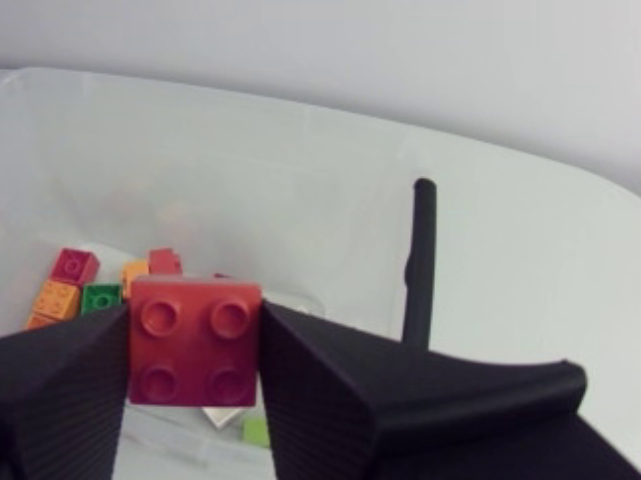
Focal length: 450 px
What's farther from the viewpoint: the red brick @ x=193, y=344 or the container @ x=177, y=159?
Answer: It's the container.
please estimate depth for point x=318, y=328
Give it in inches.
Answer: 3.2 inches from the camera.
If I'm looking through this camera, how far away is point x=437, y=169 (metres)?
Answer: Roughly 0.480 metres.
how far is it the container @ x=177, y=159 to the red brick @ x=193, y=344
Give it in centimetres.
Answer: That's roughly 20.7 centimetres.
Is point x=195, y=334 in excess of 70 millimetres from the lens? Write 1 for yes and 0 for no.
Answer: 1
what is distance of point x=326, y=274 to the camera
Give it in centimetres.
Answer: 34.6 centimetres, roughly.
